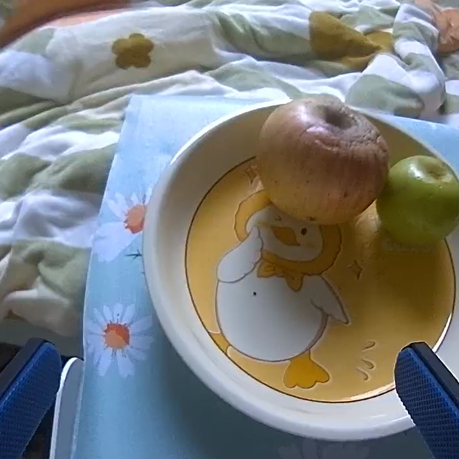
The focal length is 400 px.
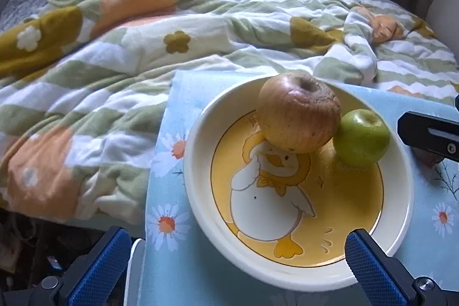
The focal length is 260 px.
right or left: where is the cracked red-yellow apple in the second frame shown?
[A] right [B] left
A
